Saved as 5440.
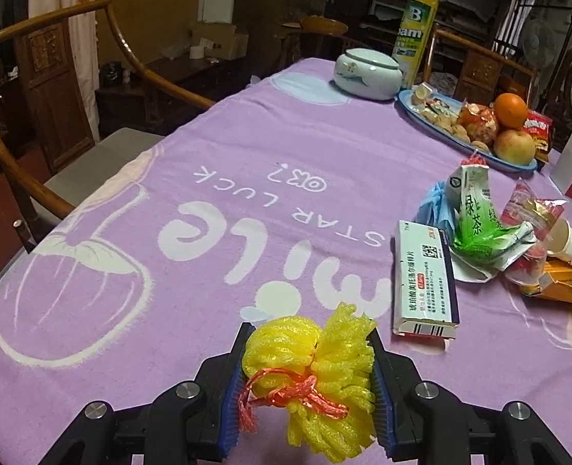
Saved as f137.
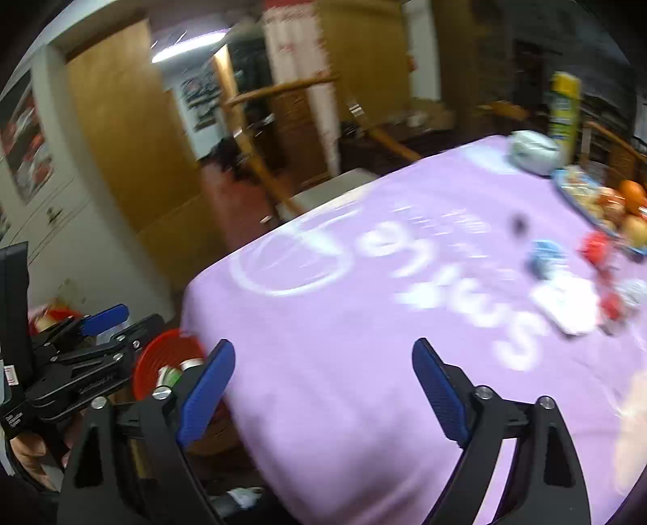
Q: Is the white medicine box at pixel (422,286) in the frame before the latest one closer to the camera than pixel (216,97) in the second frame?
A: yes
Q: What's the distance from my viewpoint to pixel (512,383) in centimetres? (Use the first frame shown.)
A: about 17.5 centimeters
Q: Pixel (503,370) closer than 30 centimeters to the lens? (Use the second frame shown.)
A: yes
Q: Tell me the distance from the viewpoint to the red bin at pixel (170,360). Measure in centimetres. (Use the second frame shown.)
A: about 51.2 centimeters
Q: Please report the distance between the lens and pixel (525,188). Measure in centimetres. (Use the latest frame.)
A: about 35.7 centimeters
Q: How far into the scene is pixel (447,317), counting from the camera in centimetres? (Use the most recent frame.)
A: about 21.5 centimeters
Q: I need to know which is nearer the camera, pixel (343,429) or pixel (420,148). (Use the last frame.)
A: pixel (343,429)
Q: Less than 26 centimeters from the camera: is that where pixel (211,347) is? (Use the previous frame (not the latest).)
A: yes
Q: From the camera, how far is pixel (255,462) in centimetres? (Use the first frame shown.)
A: about 13.6 centimeters
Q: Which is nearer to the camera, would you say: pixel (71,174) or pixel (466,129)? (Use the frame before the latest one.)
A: pixel (466,129)
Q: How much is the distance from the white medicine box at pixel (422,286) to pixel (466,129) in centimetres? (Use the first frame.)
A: about 43.3 centimeters
